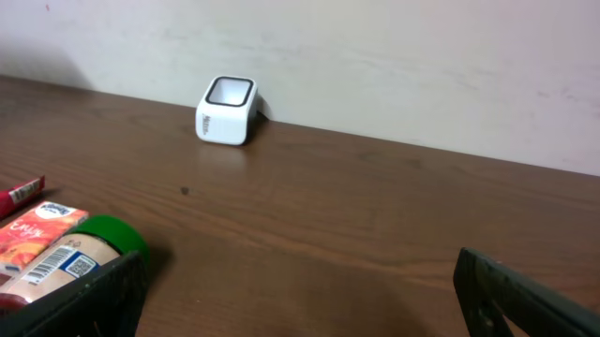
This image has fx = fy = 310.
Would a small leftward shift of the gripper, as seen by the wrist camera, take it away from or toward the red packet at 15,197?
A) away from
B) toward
B) toward
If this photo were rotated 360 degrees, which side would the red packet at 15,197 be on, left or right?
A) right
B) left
B) left
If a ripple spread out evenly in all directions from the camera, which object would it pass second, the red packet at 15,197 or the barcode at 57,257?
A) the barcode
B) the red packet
B) the red packet
